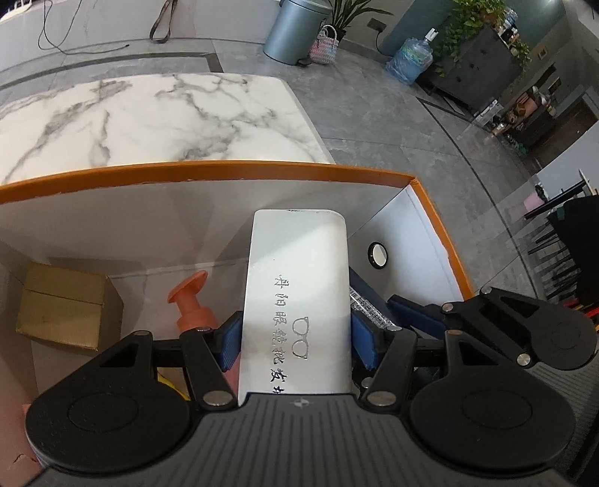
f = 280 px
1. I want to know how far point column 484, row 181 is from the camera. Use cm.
Depth: 167.3 centimeters.
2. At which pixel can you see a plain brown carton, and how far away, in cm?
column 63, row 306, 10.8 centimeters
